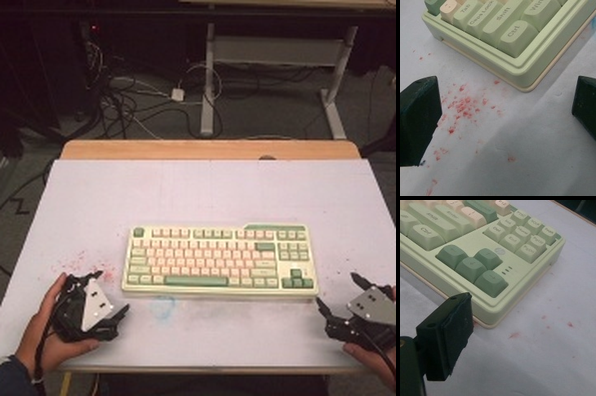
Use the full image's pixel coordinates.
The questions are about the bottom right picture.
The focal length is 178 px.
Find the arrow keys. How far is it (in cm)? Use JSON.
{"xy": [472, 268], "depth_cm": 13.0}
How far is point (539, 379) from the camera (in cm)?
12.4
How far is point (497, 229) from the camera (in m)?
0.174
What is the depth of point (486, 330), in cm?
13.4
